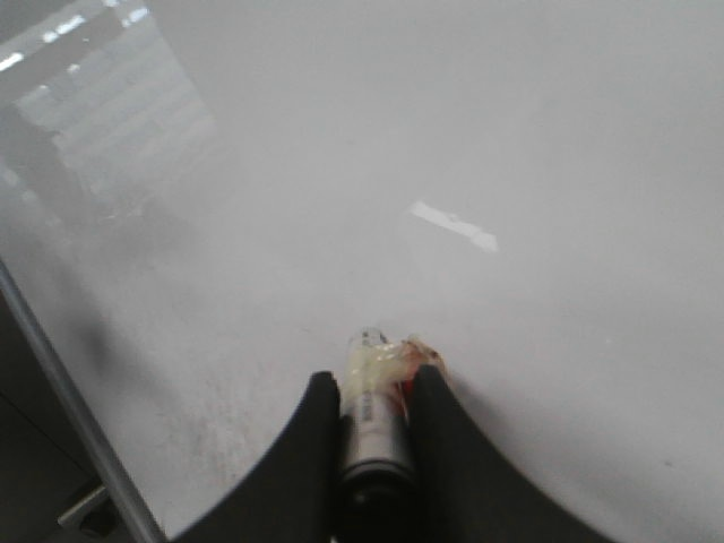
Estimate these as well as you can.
Q: How much distance separates the camera from the spot at pixel (315, 137)?
A: 254 mm
Q: How much distance separates the camera from the spot at pixel (474, 472)?
A: 75 mm
Q: How much distance separates the camera from the spot at pixel (102, 422)?
A: 388 mm
Q: How much distance separates the camera from the spot at pixel (368, 468)?
A: 80 mm
Q: How much distance separates the camera from the spot at pixel (365, 350)?
A: 183 mm
Q: How much distance separates the camera from the spot at pixel (105, 324)?
A: 393 mm
Q: Checking: how far is the spot at pixel (407, 158) from my camera right now?
A: 218 mm
